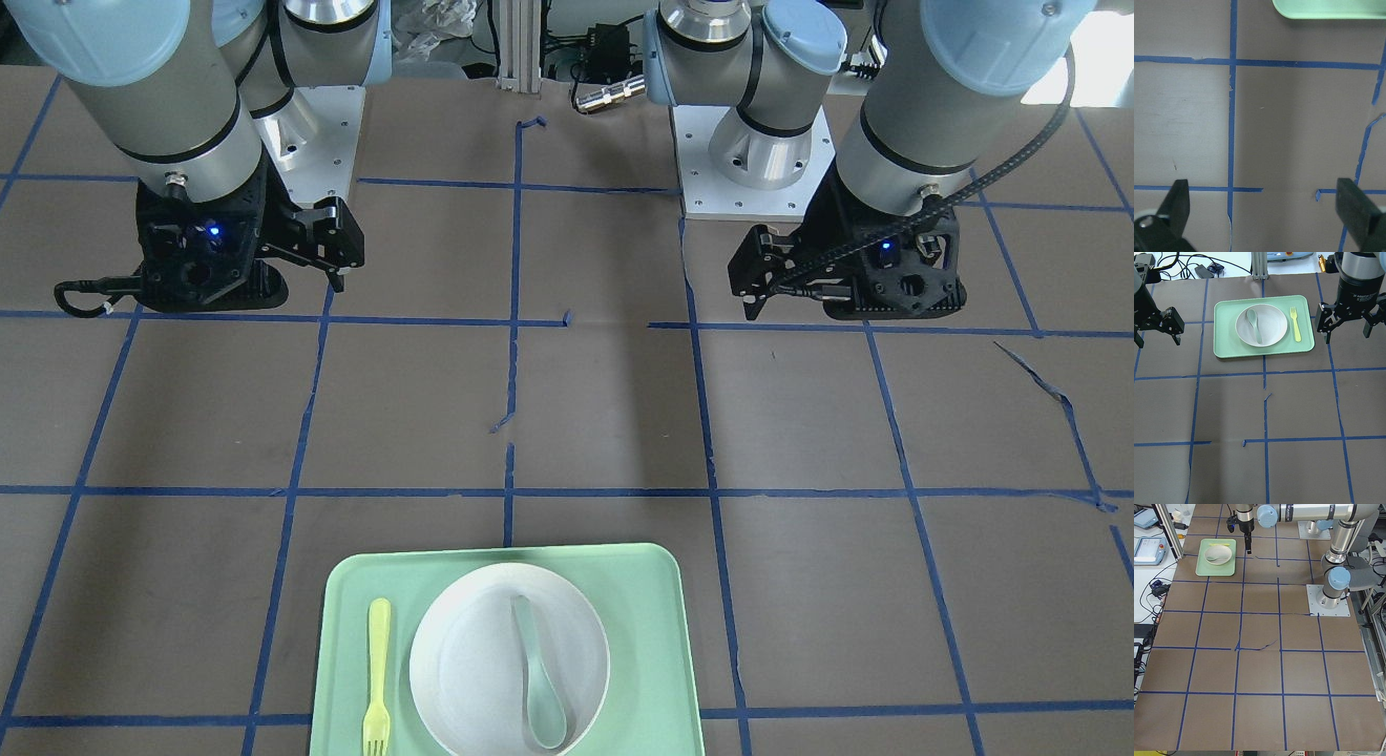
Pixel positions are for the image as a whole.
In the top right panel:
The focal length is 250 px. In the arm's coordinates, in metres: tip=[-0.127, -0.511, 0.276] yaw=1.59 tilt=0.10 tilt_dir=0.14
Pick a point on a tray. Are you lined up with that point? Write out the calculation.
Tray: pixel (1334, 9)
Going straight down, the gripper lands at: (1252, 100)
Offset right in the picture ≈ 0.125 m
Offset up in the picture ≈ 0.137 m
Picture right, in the arm's axes = (cos(yaw), sin(yaw)) = (cos(1.59), sin(1.59)) = (-0.019, 1.000)
Picture up, in the arm's axes = (-sin(yaw), cos(yaw)) = (-1.000, -0.019)
Move = offset right · picture right + offset up · picture up = 0.125 · (-0.019, 1.000) + 0.137 · (-1.000, -0.019) = (-0.139, 0.122) m
Target = tip + move = (-0.127, -0.511) + (-0.139, 0.122) = (-0.266, -0.389) m
Distance to move = √((-0.139)² + 0.122²) = 0.185 m
Lined up (within 0.02 m)? 0.185 ≥ 0.02, so no
